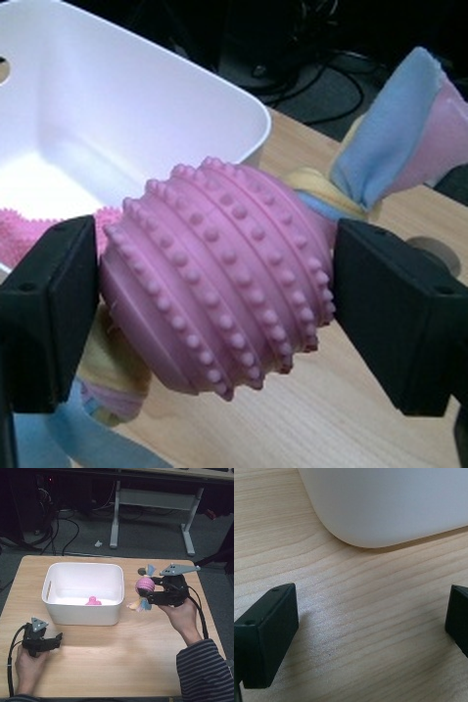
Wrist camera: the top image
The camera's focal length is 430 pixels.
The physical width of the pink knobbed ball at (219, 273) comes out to 0.047 metres.
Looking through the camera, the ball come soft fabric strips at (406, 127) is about 0.092 metres away.
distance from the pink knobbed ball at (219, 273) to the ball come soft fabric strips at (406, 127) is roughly 0.052 metres
